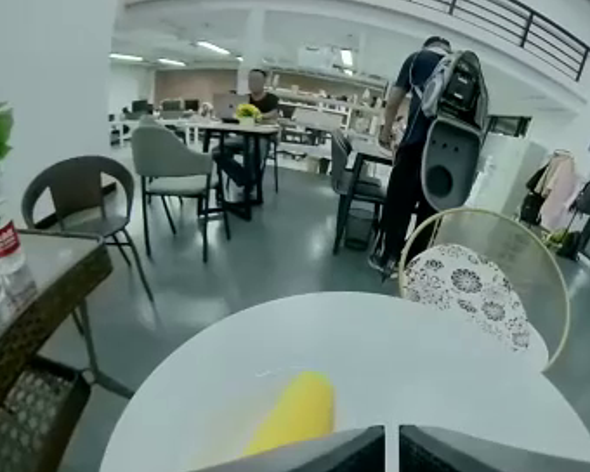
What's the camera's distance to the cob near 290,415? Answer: I'd estimate 0.17 m.
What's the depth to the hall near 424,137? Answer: Somewhere near 1.22 m.
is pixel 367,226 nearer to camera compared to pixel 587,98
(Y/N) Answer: Y
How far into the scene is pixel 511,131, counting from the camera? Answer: Roughly 4.51 m from the viewpoint.
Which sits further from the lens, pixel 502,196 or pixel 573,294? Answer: Pixel 502,196, I'd say.
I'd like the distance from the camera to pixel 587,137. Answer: Somewhere near 2.60 m.
